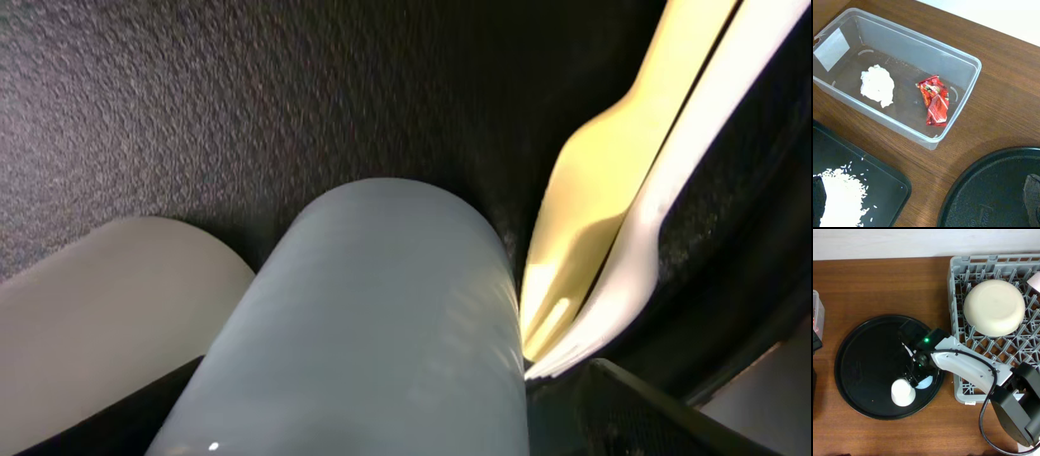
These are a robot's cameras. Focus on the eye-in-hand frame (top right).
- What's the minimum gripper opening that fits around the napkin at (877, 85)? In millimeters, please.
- roughly 70mm
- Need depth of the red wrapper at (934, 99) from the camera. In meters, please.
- roughly 0.418m
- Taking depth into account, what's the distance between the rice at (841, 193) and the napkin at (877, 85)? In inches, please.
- roughly 8.6in
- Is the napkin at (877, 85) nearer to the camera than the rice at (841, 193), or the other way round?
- the rice
